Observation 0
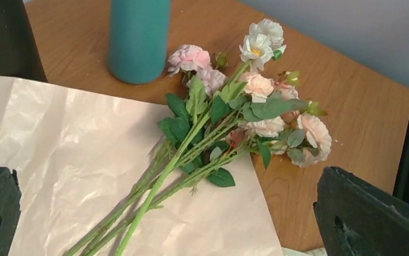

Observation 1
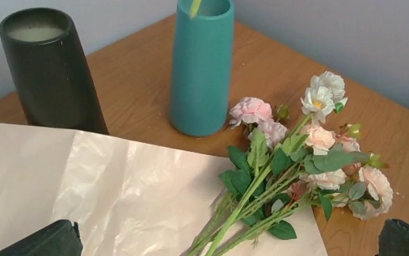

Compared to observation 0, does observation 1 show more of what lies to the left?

Yes

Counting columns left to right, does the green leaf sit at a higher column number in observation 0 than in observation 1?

No

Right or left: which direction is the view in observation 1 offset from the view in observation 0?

Left

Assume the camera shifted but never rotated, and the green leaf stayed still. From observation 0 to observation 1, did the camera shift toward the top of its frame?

Yes

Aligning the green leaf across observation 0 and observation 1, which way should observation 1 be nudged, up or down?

Up

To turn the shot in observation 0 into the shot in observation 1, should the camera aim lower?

No

